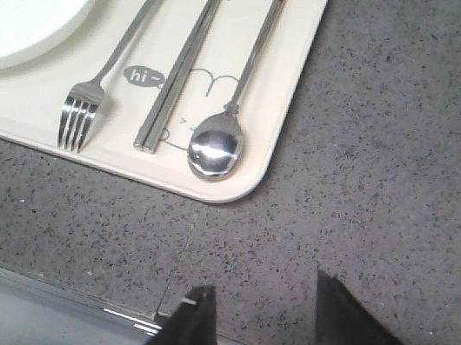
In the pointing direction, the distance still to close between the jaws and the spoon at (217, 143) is 18.8 cm.
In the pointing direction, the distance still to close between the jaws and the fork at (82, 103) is 20.5 cm.
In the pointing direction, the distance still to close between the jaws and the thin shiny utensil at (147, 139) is 19.9 cm.
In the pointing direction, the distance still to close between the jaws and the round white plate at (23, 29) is 26.7 cm.
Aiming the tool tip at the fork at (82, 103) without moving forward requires 12.8 cm left and 2.7 cm up.
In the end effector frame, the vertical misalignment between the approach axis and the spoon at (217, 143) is 0.3 cm up.
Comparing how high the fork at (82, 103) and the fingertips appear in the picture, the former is higher.
